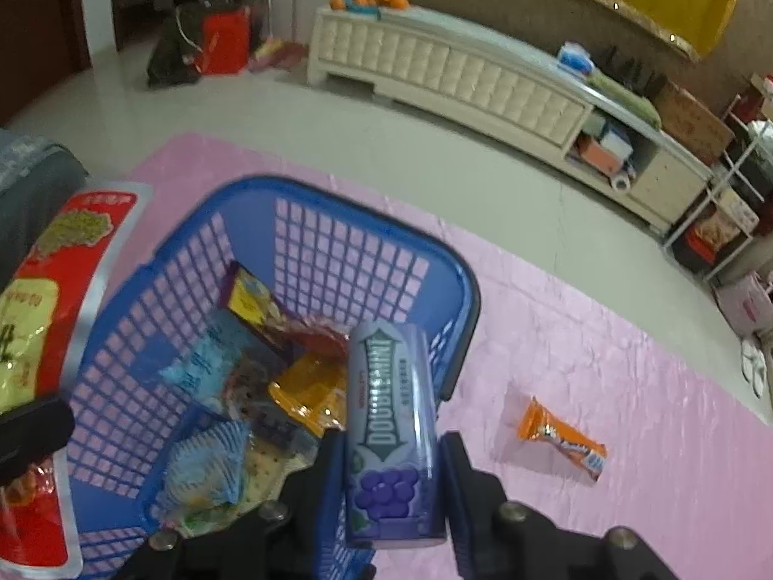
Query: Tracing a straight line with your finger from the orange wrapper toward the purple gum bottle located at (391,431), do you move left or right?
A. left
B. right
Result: A
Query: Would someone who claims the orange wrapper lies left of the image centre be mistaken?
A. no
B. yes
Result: B
